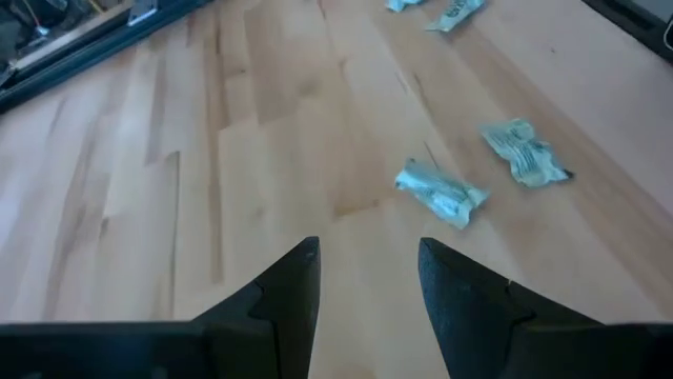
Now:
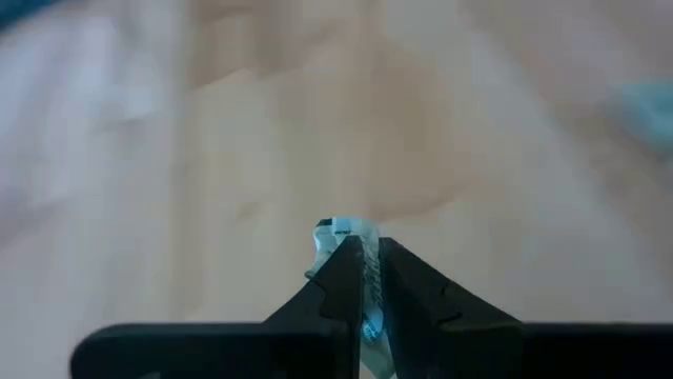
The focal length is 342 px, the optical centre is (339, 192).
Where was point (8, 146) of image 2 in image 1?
[80, 177]
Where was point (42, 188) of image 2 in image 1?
[109, 206]
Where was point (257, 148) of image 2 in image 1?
[261, 171]
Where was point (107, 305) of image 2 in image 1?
[164, 279]
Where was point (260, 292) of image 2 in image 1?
[264, 262]
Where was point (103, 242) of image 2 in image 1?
[158, 240]
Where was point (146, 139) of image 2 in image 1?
[184, 168]
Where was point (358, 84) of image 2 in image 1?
[328, 125]
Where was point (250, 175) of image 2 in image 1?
[257, 189]
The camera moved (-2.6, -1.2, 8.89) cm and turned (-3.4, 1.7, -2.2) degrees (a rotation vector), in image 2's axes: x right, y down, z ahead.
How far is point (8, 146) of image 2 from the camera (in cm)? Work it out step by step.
Match in image 1: (80, 177)
Lens distortion: small
Without the rotation = (80, 177) rotated by (3.4, -1.7, 2.2) degrees = (63, 146)
Parallax in x = 63 − 8 = 55 px
Pixels from centre = 63 − 339 = -276 px
Depth = (focal length × move right − pixels from centre × move ahead) / parallax = (342 × (-2.6) − (-276) × 8.89) / 55 = (-889.2 − (-2453.64)) / 55 = 1564.44 / 55 = 28.4 cm
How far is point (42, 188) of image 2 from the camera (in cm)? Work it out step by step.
Match in image 1: (109, 206)
Lens distortion: small
Without the rotation = (109, 206) rotated by (3.4, -1.7, 2.2) degrees = (94, 177)
Parallax in x = 94 − 42 = 52 px
Pixels from centre = 94 − 339 = -245 px
Depth = (focal length × move right − pixels from centre × move ahead) / parallax = (342 × (-2.6) − (-245) × 8.89) / 52 = (-889.2 − (-2178.05)) / 52 = 1288.85 / 52 = 24.8 cm
